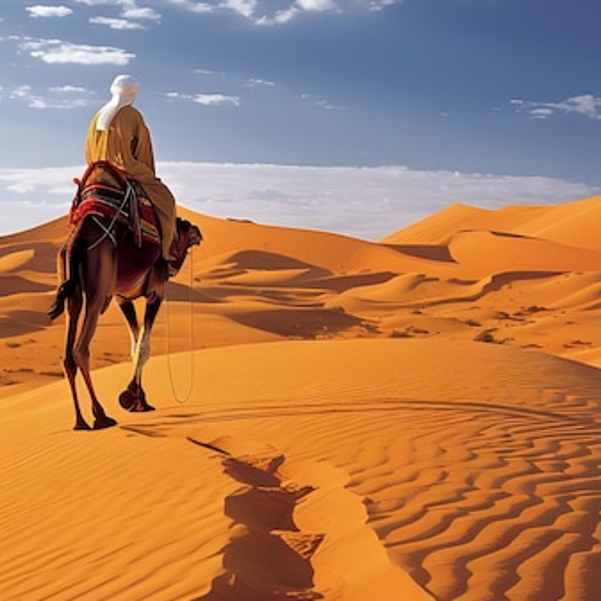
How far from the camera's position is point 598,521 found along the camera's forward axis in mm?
6085

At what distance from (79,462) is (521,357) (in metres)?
7.97

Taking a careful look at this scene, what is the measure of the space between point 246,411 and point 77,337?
7.05 feet

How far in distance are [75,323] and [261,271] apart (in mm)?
58530

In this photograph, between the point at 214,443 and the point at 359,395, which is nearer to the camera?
the point at 214,443

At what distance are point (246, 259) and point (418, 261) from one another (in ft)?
48.9

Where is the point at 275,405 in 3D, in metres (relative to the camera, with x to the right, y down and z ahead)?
(-0.30, 1.25, 10.96)

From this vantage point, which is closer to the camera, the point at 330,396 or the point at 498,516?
the point at 498,516

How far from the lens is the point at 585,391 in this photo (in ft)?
38.5

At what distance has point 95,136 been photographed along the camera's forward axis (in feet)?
34.9

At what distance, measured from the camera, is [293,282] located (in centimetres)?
6182

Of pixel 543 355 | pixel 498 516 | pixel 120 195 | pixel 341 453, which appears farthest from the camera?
pixel 543 355

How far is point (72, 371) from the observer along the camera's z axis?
10258mm

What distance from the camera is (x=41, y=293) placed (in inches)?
2009

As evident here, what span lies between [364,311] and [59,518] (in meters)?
40.2

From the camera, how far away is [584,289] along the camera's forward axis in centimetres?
4690

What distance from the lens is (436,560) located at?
5.17 m

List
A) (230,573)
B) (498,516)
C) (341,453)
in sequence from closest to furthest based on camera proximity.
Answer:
(230,573)
(498,516)
(341,453)

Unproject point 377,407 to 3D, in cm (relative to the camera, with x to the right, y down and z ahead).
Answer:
(83, 118, 1022)

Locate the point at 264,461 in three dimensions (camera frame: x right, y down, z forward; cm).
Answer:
(-33, 147, 842)

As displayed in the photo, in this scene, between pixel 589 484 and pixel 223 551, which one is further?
pixel 589 484

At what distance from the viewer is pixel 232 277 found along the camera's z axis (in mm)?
65630

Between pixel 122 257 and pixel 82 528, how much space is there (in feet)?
15.1
